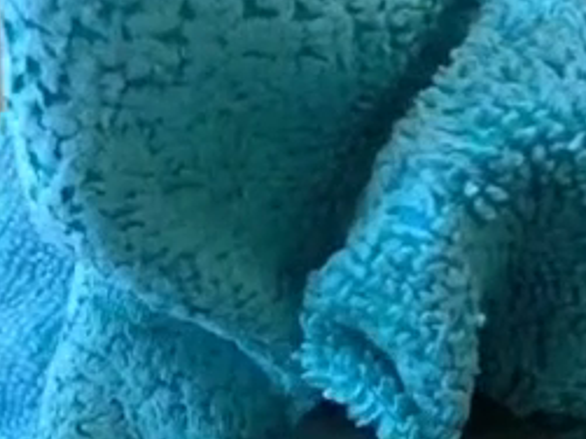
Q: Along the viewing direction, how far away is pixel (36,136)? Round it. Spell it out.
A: Nine centimetres
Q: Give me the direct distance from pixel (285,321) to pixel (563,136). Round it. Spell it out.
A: Four centimetres
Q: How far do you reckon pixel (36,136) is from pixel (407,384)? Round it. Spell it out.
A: Five centimetres
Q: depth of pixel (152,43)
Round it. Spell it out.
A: Eight centimetres
